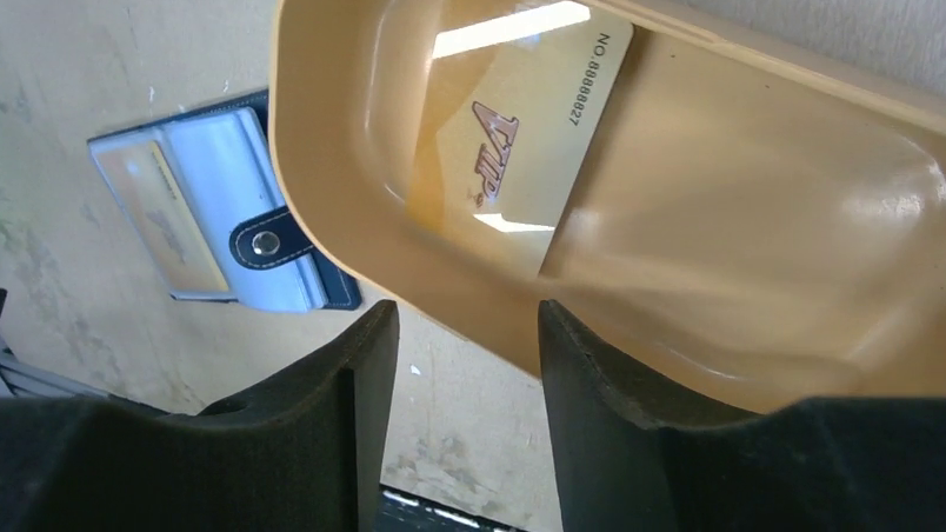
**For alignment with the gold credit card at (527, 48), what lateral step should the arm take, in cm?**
right by 1.7 cm

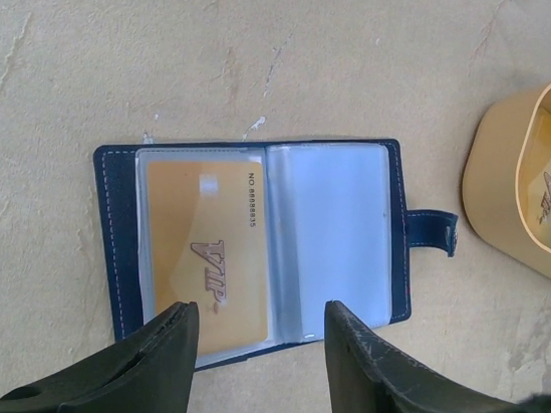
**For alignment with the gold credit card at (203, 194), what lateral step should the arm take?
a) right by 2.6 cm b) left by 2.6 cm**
b

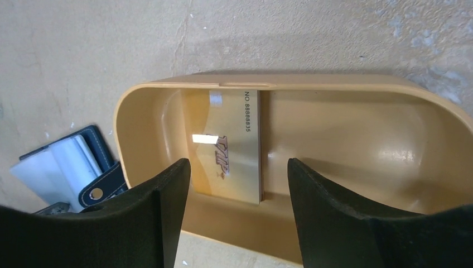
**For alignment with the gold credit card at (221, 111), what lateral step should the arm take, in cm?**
left by 1.1 cm

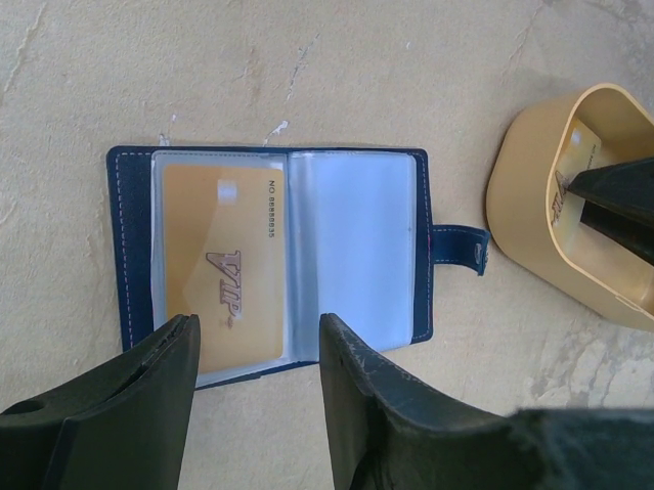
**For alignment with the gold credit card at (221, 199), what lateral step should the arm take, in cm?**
left by 1.6 cm

